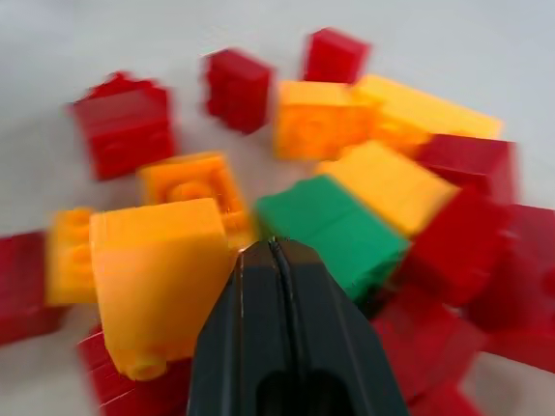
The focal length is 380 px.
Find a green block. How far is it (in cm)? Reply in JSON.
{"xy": [335, 231], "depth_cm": 11.8}
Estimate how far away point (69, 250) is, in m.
0.118
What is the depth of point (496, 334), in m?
0.118
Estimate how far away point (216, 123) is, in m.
0.203
